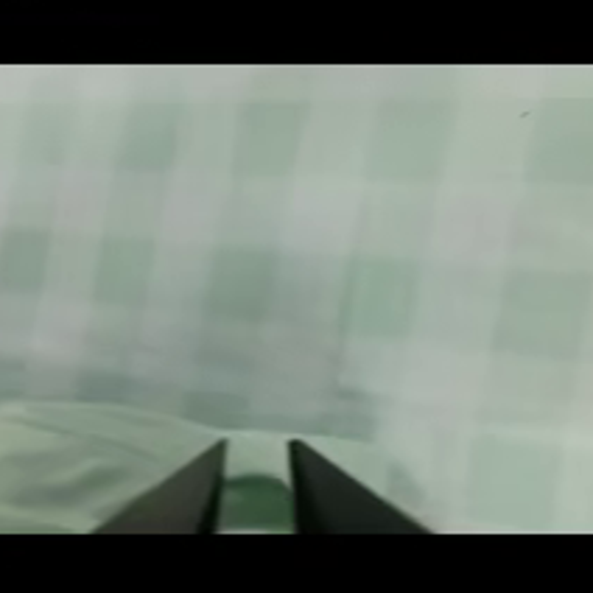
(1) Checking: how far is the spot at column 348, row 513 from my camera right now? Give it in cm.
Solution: approx. 13.9 cm
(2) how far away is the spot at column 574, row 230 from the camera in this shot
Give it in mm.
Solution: approx. 313 mm
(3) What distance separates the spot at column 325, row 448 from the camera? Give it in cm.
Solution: approx. 33.1 cm
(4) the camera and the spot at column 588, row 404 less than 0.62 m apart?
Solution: yes
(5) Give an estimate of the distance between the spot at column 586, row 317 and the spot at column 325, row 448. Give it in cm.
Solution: approx. 13.9 cm
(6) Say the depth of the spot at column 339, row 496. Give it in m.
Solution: approx. 0.148 m
